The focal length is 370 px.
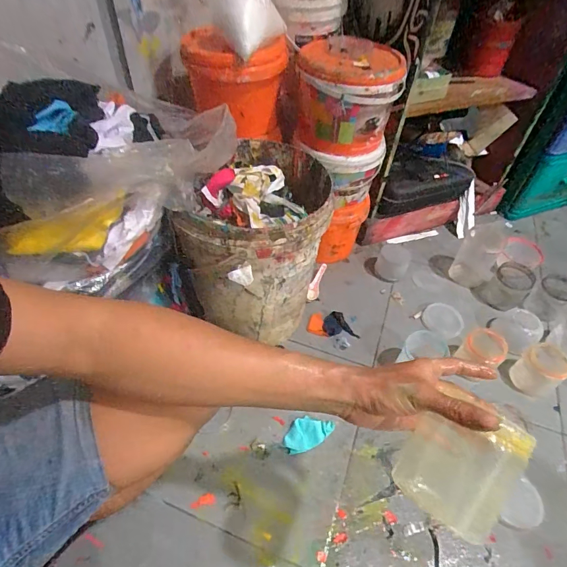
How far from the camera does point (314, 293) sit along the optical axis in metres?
0.989

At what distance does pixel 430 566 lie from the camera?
607 mm

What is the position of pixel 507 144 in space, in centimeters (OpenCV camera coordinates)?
(66.6, -41.2, 109.8)

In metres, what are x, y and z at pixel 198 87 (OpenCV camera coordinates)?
(-0.187, -0.433, 0.816)

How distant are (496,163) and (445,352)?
2.124ft

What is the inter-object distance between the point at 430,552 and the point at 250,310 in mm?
518

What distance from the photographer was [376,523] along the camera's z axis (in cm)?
64.3

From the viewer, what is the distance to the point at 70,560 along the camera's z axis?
0.568m

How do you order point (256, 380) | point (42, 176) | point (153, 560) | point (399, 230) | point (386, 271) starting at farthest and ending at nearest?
1. point (399, 230)
2. point (386, 271)
3. point (153, 560)
4. point (42, 176)
5. point (256, 380)

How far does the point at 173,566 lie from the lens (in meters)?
0.592

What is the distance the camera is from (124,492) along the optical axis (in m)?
0.430

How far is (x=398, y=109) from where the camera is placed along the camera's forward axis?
834 millimetres

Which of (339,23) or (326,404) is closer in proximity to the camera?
(326,404)

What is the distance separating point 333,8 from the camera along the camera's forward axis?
0.808 m

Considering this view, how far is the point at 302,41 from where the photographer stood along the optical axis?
2.635 ft

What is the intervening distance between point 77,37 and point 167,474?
3.099ft

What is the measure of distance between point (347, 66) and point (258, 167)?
271 mm

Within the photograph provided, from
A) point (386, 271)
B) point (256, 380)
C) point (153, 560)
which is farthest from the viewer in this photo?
point (386, 271)

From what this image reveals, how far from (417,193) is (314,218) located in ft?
1.826

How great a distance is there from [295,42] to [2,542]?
94.5 cm

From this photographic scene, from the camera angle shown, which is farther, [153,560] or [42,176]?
[153,560]

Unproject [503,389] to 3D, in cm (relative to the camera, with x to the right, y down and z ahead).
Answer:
(49.5, 24.0, 83.3)

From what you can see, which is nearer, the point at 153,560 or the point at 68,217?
the point at 68,217
